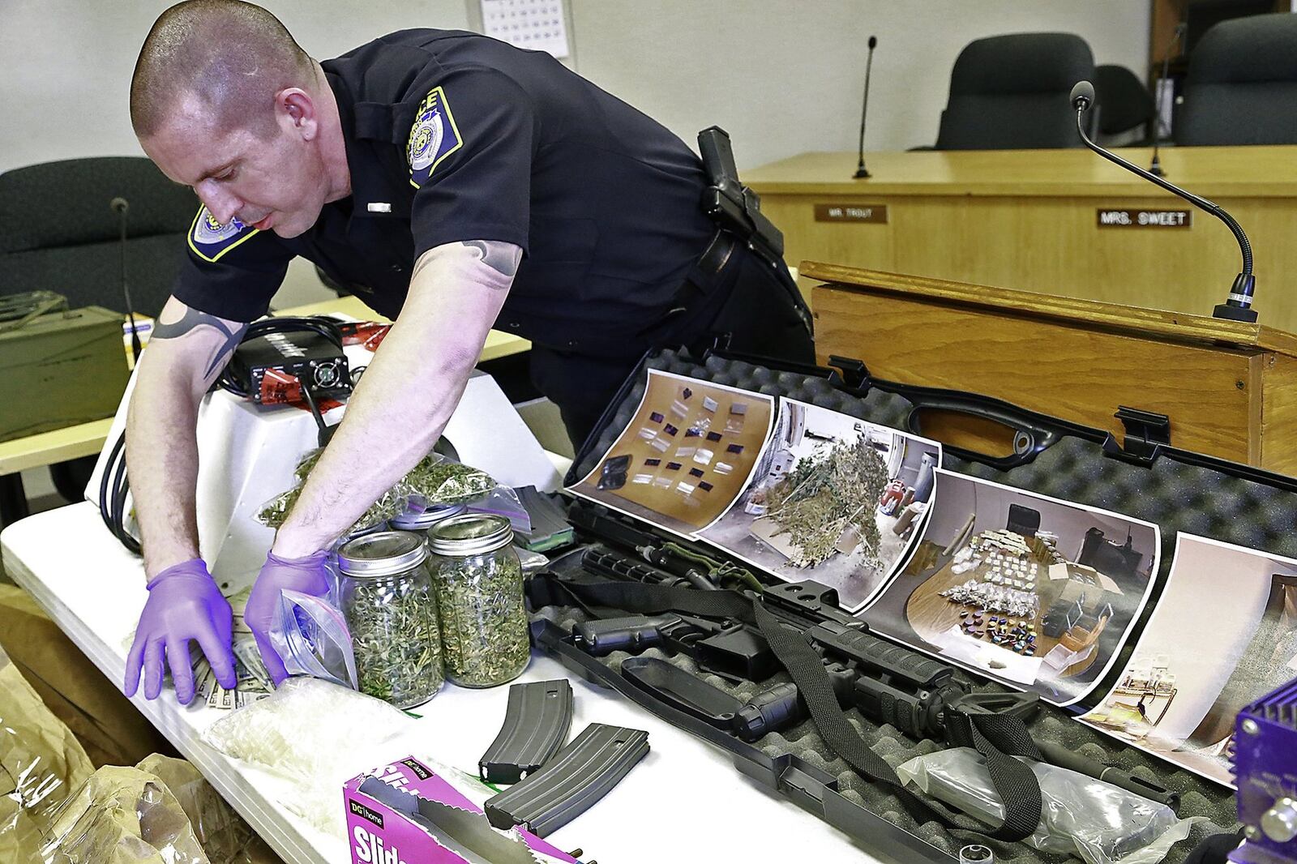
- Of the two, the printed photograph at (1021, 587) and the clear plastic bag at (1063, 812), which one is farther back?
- The printed photograph is further away.
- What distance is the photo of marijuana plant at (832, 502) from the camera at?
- Estimated at 204 cm.
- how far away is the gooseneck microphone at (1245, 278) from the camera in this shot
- 198 cm.
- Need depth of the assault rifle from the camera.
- The camera is 186 cm from the assault rifle.
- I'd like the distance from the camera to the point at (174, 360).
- The camera is 239 cm from the point at (174, 360).
